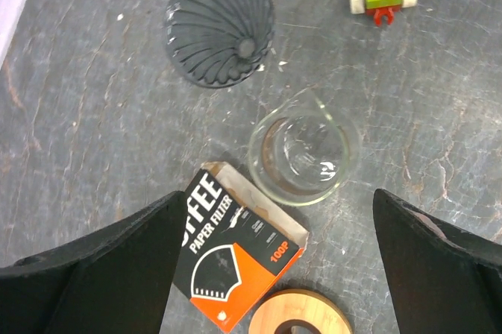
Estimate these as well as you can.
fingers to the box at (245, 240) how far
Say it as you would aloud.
Nineteen centimetres

